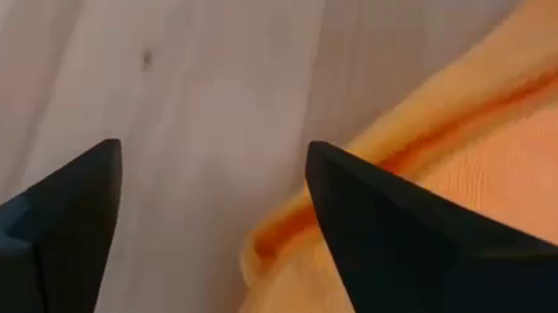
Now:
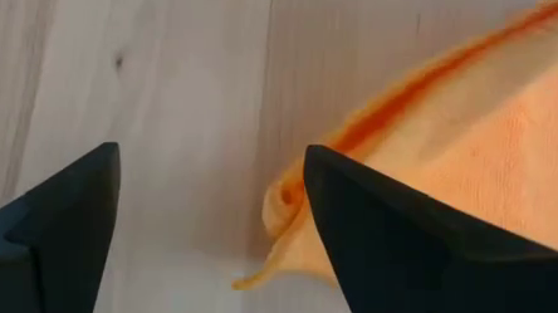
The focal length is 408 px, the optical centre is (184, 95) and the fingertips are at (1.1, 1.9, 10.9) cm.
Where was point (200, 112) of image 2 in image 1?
[231, 120]
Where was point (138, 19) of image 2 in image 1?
[172, 17]
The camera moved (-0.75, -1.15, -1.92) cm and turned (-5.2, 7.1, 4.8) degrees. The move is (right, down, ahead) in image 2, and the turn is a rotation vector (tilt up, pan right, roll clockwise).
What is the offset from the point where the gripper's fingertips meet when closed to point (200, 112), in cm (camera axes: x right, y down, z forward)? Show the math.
In image 1: (231, 120)
Lens distortion: small
Corrected for the turn = (231, 120) rotated by (5.2, -7.1, -4.8) degrees = (181, 81)
Shift in y = 81 - 112 = -31 px
Pixels from centre = 81 - 95 = -14 px
Depth = (focal length × move down - pixels from centre × move ahead) / shift = (408 × (-1.15) - (-14) × (-1.92)) / (-31) = (-469.2 - 26.88) / (-31) = -496.08 / (-31) = 16.0 cm
Right of the camera = (x - centre x) × depth / focal length = (200 - 184) × 16.0 / 408 = 0.6 cm
Down from the camera = (y - centre y) × depth / focal length = (112 - 95) × 16.0 / 408 = 0.7 cm
From the fingertips = (right, down, depth) - fingertips = (0.6, 0.7, 16.0) - (1.1, 1.9, 10.9) = (-0.5, -1.2, 5.1) cm
Would closing now pinch that exact spot? no
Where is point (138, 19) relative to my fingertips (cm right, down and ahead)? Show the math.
In image 1: (172, 17)
Lens distortion: small
Corrected for the turn = (172, 17) rotated by (5.2, -7.1, -4.8) degrees = (112, -20)
Shift in y = -20 - 19 = -39 px
Pixels from centre = -20 - 95 = -115 px
Depth = (focal length × move down - pixels from centre × move ahead) / shift = (408 × (-1.15) - (-115) × (-1.92)) / (-39) = (-469.2 - 220.8) / (-39) = -690 / (-39) = 17.7 cm
Right of the camera = (x - centre x) × depth / focal length = (138 - 184) × 17.7 / 408 = -2.0 cm
Down from the camera = (y - centre y) × depth / focal length = (19 - 95) × 17.7 / 408 = -3.3 cm
From the fingertips = (right, down, depth) - fingertips = (-2.0, -3.3, 17.7) - (1.1, 1.9, 10.9) = (-3.1, -5.2, 6.8) cm
Would closing now pinch that exact spot? no
